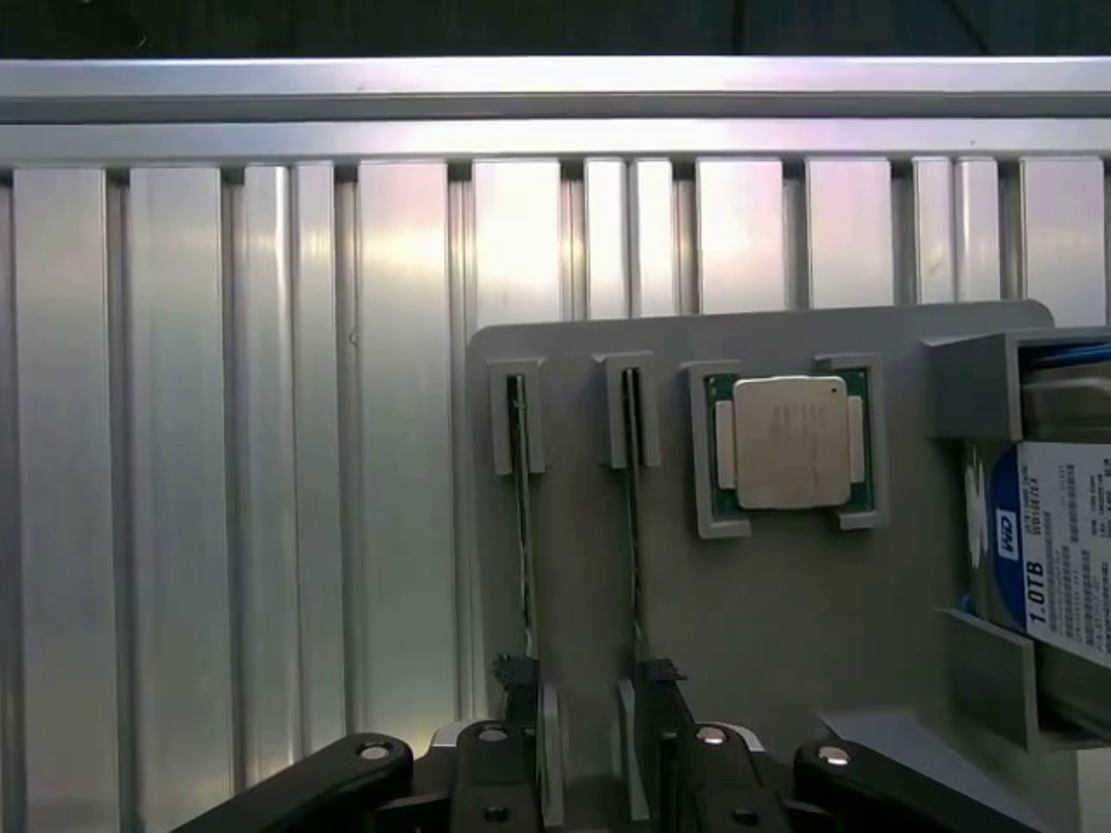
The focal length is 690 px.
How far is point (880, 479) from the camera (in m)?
0.23
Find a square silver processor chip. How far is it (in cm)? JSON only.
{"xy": [792, 432], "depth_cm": 22.2}
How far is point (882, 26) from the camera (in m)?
1.14
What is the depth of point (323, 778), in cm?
8.7
